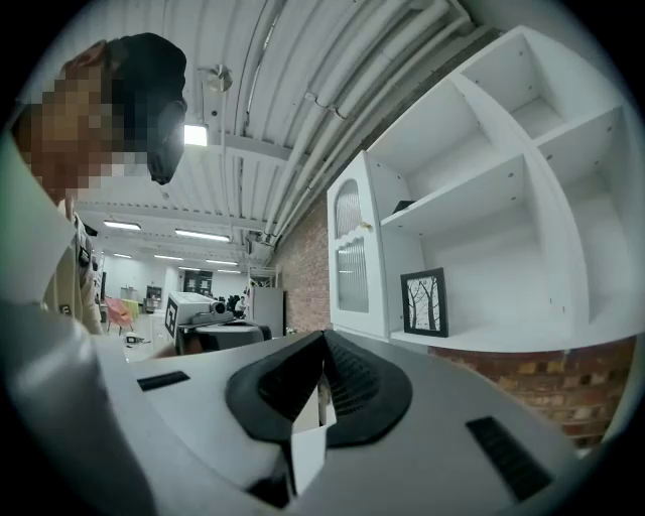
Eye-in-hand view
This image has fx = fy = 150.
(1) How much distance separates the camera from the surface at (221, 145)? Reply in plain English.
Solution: Relative to the camera, the surface at (221, 145) sits at a depth of 111 centimeters.
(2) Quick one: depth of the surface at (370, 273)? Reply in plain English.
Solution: The depth of the surface at (370, 273) is 39 centimeters.
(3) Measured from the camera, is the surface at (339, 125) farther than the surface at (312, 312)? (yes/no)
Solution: No.
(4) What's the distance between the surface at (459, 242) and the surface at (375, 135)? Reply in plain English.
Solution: In the real scene, the surface at (459, 242) and the surface at (375, 135) are separated by 91 centimeters, point to point.
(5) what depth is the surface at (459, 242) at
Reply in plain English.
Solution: The surface at (459, 242) appears at a camera distance of 38 centimeters.
